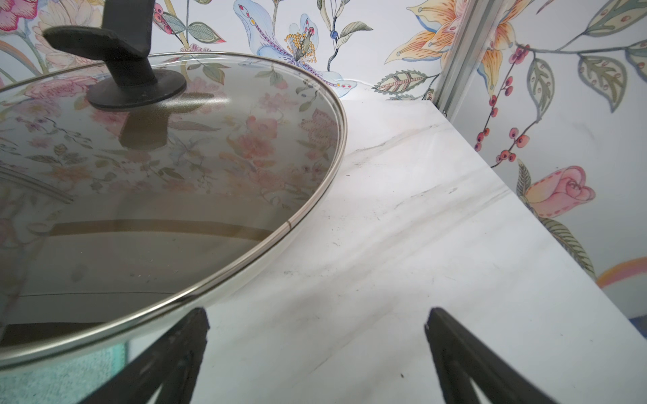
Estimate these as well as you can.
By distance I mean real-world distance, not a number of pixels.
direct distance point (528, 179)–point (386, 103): 238 mm
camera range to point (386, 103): 417 mm
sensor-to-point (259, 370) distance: 143 mm
